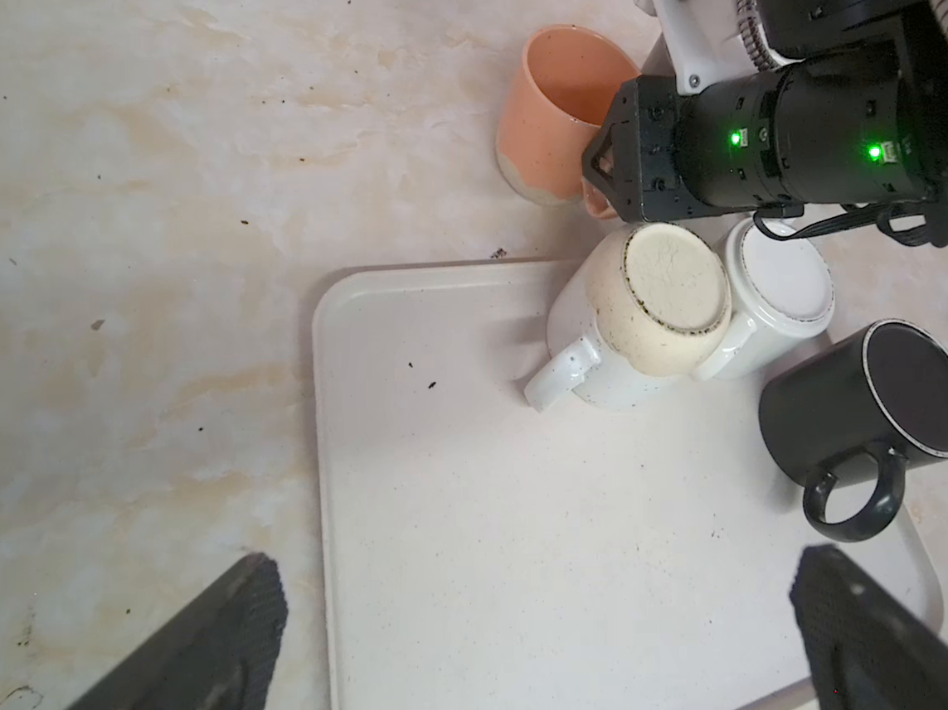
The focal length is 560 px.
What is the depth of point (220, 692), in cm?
8.3
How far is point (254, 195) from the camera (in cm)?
35.7
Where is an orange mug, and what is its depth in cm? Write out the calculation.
Pixel: (559, 115)
Edge pixels: (521, 194), (594, 32)
Size in pixels = √((594 − 521)² + (194 − 32)²) = 178 px
Actual size ≈ 12.0 cm
Distance from the camera = focal length × actual size / size in pixels = 560 × 12.0 / 178 = 37.8 cm
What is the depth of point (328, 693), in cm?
25.6
